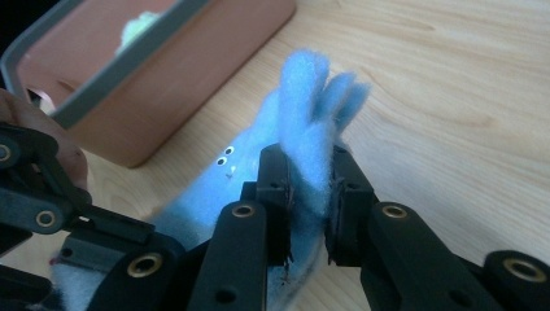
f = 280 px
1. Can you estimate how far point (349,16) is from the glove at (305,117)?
21.5 centimetres
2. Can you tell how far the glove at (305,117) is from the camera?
9.3 centimetres
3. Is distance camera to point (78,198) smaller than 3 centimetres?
nope
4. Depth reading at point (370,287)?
6.7 centimetres
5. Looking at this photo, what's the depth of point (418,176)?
17.2 centimetres
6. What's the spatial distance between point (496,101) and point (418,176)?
7.0 centimetres
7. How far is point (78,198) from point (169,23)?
16.6 centimetres
